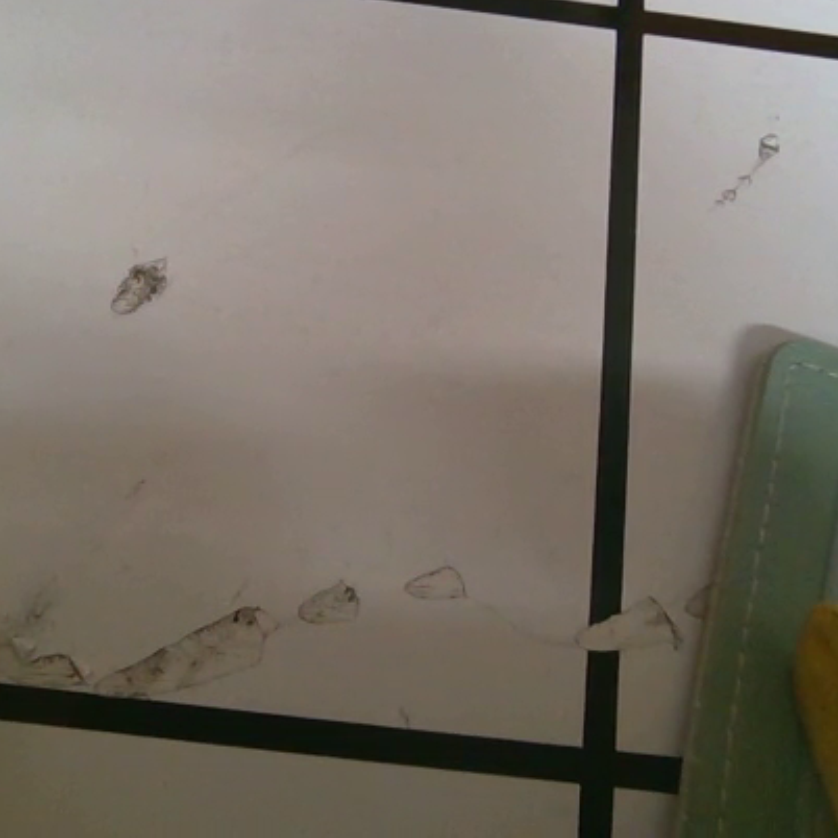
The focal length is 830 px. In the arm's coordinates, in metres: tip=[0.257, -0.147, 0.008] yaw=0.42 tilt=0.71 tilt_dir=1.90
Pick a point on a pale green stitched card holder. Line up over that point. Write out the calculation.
Pale green stitched card holder: pixel (751, 784)
Spot straight below the gripper: (384, 638)
Error right in the image ≈ 0.043 m
Error up in the image ≈ -0.017 m
Image right, in the arm's axes = (cos(yaw), sin(yaw)) = (cos(0.42), sin(0.42)) = (0.913, 0.408)
Image up, in the arm's axes = (-sin(yaw), cos(yaw)) = (-0.408, 0.913)
Move = error right * image right + error up * image up = 0.043 * (0.913, 0.408) + (-0.017) * (-0.408, 0.913) = (0.046, 0.002) m
New position = tip + move = (0.257, -0.147) + (0.046, 0.002) = (0.303, -0.145) m
Length of the move = sqrt(0.046^2 + 0.002^2) = 0.046 m
Already lined up (within 0.02 m)? 0.046 >= 0.02, so no
